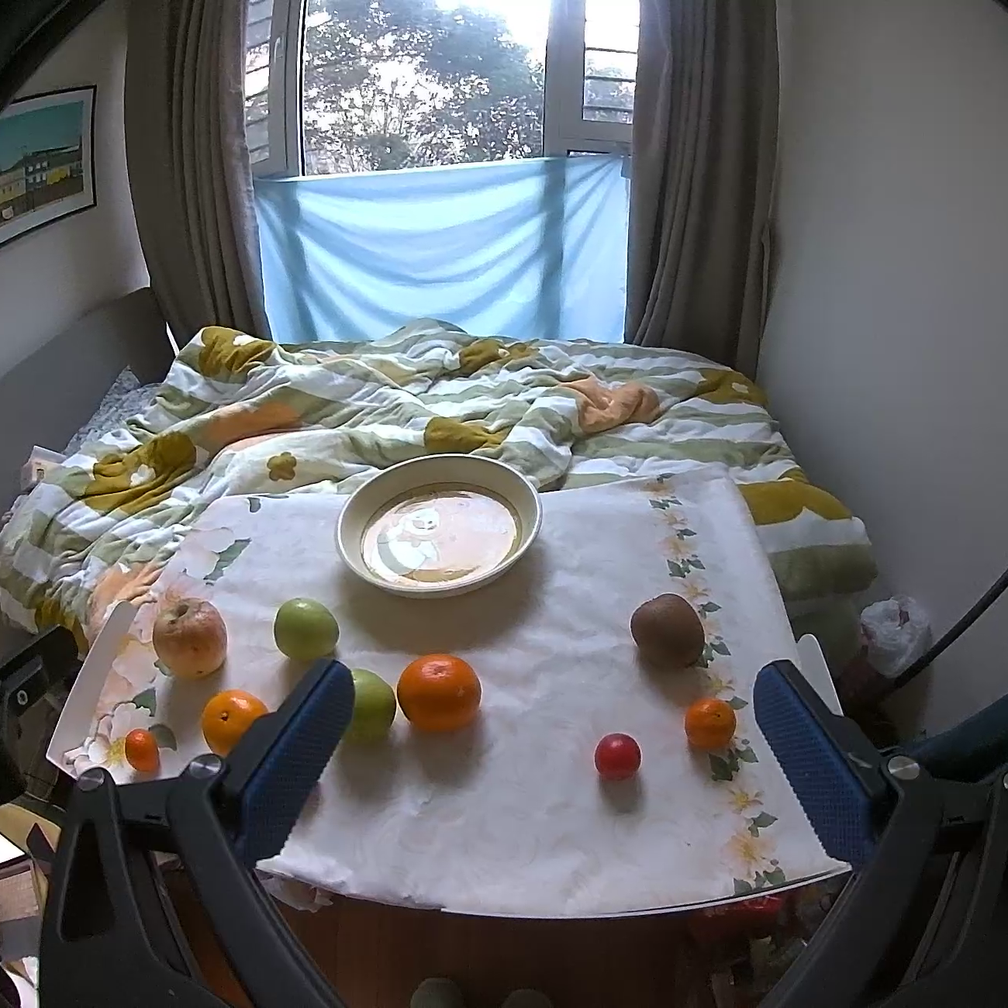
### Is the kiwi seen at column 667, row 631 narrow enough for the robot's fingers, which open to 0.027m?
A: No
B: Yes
A

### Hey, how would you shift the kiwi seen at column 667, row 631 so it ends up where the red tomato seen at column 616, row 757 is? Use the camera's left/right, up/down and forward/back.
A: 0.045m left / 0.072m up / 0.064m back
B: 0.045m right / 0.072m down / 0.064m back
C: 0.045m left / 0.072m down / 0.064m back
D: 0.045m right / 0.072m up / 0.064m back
C

